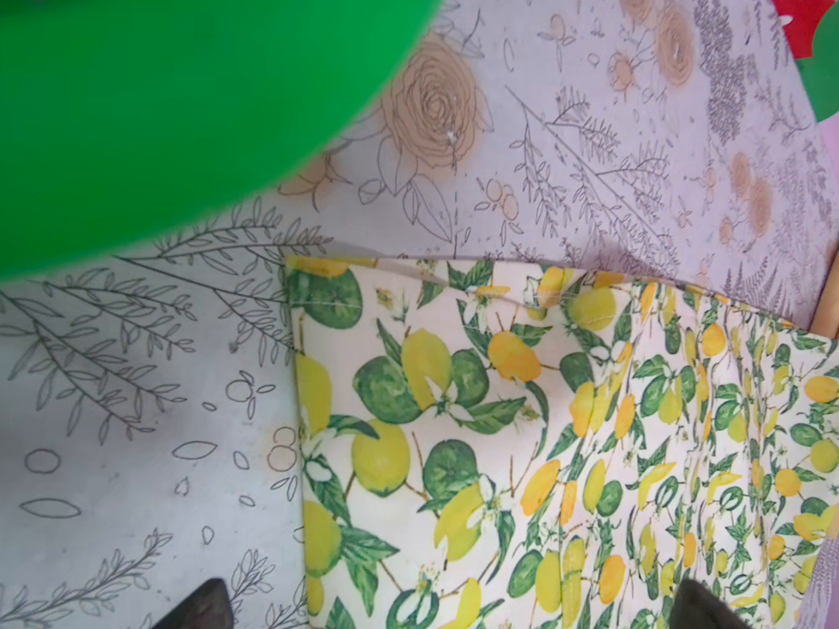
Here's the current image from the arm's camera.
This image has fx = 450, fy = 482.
Which direction, left or right, aligns the end effector with the lemon-print skirt?
Answer: right
Project the fingertip-to-lemon-print skirt vector onto the approach axis: how long is it? No need to be exact.
Answer: 4 inches
